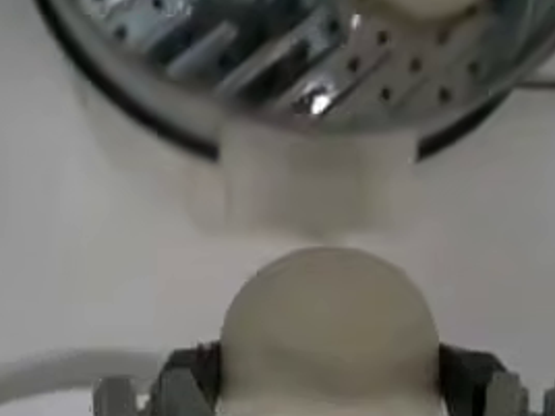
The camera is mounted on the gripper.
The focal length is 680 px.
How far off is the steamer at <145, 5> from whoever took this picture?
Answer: 34.9 cm
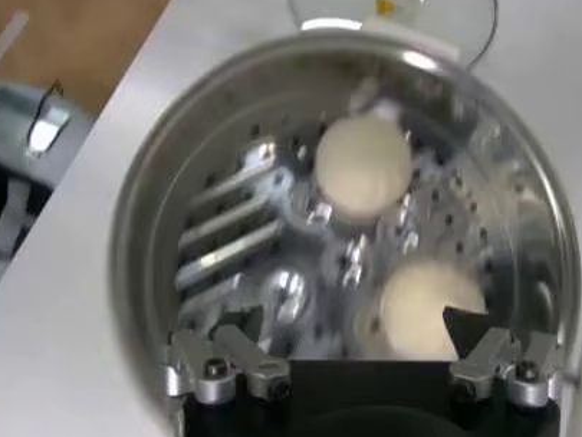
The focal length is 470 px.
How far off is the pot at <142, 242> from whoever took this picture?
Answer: 32.3 cm
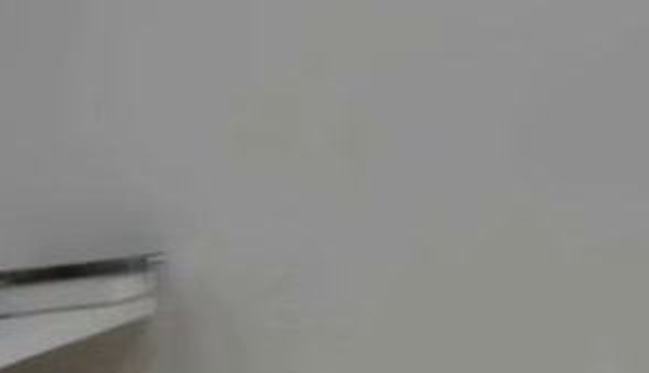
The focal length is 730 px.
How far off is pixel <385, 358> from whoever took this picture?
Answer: 69.6 cm
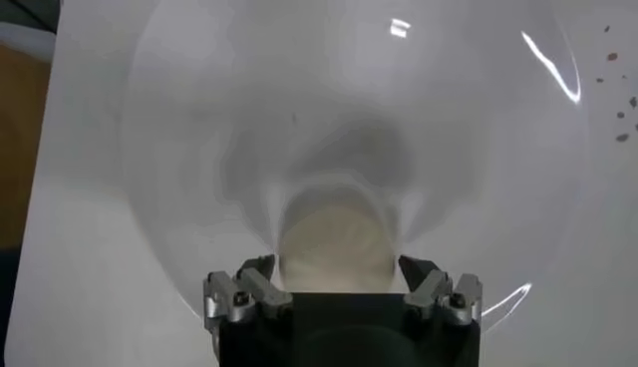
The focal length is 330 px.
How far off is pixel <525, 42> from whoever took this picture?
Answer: 23.2 cm
